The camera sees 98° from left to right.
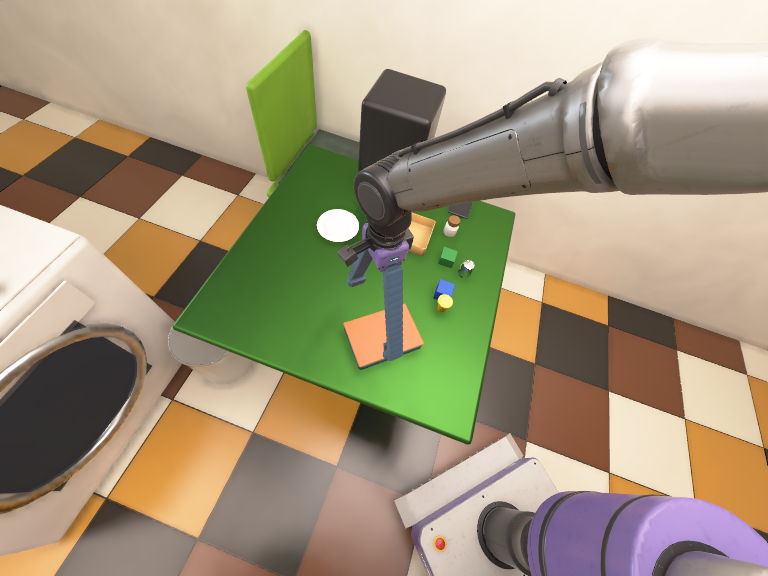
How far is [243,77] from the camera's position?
1.68 meters

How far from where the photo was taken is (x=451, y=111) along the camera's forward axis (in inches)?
57.76

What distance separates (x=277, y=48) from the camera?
1498mm

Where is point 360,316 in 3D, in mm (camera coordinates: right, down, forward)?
(-72, 88, 1028)

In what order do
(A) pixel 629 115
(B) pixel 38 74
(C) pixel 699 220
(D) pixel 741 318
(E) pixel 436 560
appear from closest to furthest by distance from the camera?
(A) pixel 629 115 → (E) pixel 436 560 → (C) pixel 699 220 → (D) pixel 741 318 → (B) pixel 38 74

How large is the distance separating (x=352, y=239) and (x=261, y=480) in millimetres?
1075

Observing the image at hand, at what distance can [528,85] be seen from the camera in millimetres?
1287

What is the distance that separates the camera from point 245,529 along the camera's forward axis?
4.285 ft

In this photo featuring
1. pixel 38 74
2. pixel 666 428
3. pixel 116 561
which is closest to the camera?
pixel 116 561

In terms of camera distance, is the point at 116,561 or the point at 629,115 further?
the point at 116,561

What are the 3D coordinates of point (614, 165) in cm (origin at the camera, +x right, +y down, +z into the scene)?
(15.2, -8.1, 21.9)

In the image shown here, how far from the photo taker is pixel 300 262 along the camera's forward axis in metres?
1.10

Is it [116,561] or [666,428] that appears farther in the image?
[666,428]

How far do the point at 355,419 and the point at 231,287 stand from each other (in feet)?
2.86

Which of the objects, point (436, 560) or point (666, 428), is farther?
point (666, 428)

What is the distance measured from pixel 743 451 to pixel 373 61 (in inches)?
101.64

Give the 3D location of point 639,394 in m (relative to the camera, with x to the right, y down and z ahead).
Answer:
(1.353, 0.564, 1.766)

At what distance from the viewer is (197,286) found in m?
1.79

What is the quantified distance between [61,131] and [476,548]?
3.34 m

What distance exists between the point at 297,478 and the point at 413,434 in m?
0.54

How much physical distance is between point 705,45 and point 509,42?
128.0 cm

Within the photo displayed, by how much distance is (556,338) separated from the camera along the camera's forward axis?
6.157ft

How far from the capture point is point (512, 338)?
184.6 centimetres
